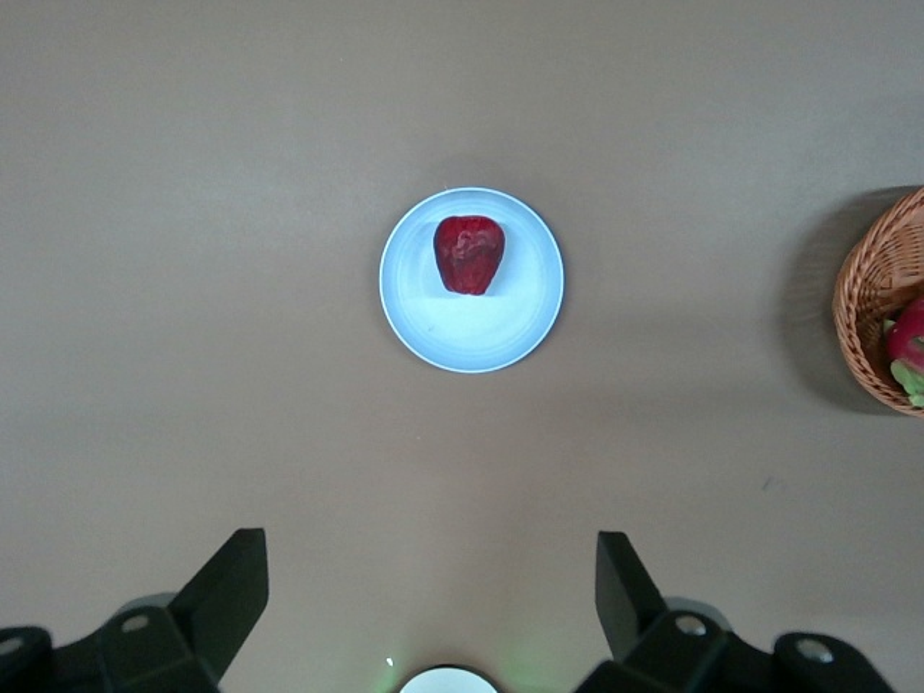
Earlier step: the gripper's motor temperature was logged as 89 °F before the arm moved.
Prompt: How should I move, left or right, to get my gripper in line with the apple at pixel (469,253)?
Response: Right

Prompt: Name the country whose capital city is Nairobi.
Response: Nairobi is the capital of Kenya.

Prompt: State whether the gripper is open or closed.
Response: Wide open

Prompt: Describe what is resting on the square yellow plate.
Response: The plate is round and light blue, not square and yellow, and a dark red apple is resting on it.

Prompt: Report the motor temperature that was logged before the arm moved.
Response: The logged motor temperature was 89 °F.

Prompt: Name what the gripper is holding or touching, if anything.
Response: Nothing

